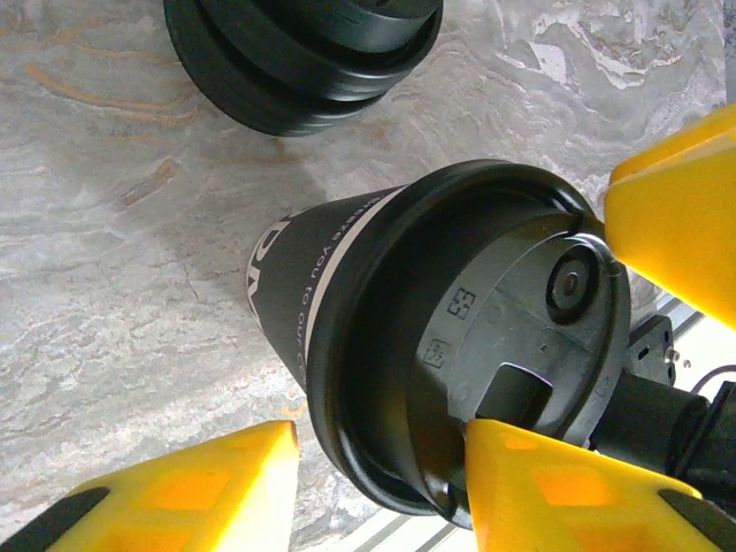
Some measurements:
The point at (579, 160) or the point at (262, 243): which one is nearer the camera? the point at (262, 243)
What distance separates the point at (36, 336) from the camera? 0.155 m
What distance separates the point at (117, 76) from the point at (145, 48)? 0.014 m
